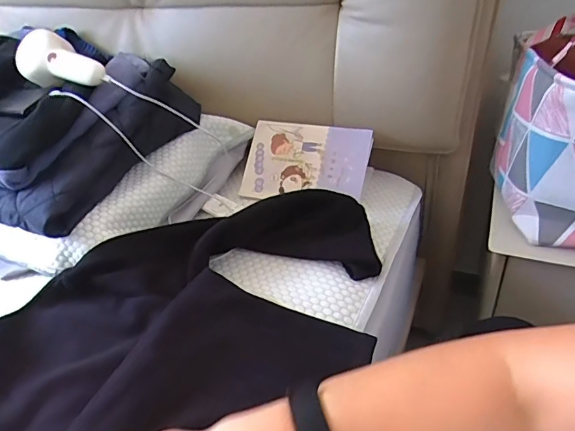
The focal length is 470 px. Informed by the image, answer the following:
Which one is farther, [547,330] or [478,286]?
[478,286]

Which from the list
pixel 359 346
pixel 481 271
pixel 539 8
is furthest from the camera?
pixel 481 271

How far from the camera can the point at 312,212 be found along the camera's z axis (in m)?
0.645

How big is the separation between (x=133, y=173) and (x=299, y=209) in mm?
257

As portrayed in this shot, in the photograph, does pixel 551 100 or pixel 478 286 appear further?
pixel 478 286

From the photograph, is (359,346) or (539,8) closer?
(359,346)

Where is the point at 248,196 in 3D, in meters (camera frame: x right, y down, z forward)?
(-0.064, -0.032, 0.774)

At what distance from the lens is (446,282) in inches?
47.96

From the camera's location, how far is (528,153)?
0.631 m

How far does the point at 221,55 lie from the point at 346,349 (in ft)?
1.785

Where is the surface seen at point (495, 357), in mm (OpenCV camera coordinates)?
(138, 95, 313)

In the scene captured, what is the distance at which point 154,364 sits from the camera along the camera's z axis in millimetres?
483

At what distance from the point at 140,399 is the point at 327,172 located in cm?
43.4

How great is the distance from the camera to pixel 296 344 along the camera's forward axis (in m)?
0.518

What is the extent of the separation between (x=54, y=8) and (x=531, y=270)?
0.960 m

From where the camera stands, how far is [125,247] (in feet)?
1.985

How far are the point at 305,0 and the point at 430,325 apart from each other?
95.1 centimetres

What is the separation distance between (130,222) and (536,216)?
1.836 ft

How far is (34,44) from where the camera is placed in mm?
695

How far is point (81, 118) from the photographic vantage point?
64.5cm

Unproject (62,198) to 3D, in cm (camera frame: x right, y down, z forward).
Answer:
(-28.4, -2.1, 59.3)

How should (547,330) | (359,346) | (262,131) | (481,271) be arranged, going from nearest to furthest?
(547,330) → (359,346) → (262,131) → (481,271)

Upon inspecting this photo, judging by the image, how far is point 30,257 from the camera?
0.675m
